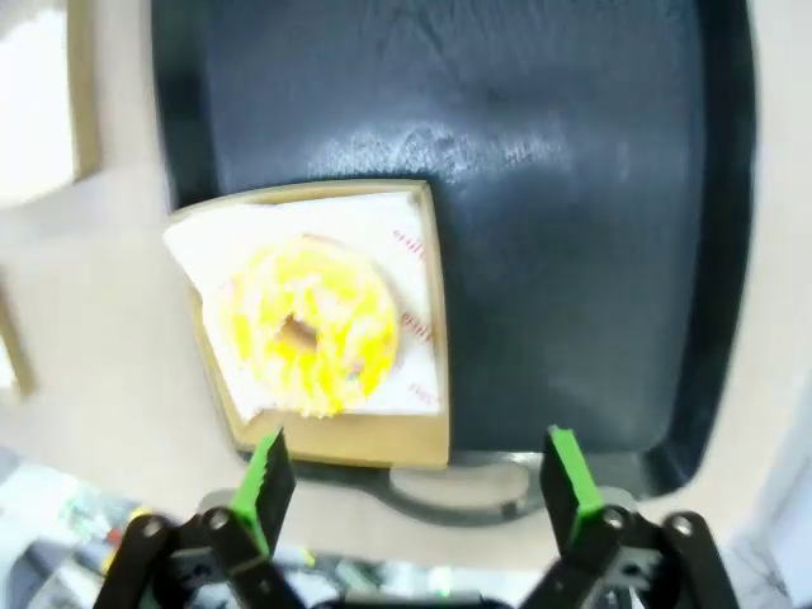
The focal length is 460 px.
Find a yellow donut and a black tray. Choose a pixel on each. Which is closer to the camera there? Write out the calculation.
Yellow donut: pixel (308, 316), depth ≈ 21.4 cm
Black tray: pixel (579, 132), depth ≈ 19.0 cm
Compare the depths: 19.0 < 21.4
Answer: black tray
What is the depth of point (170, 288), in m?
0.27
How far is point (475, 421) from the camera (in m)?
0.26
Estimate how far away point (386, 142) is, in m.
0.21
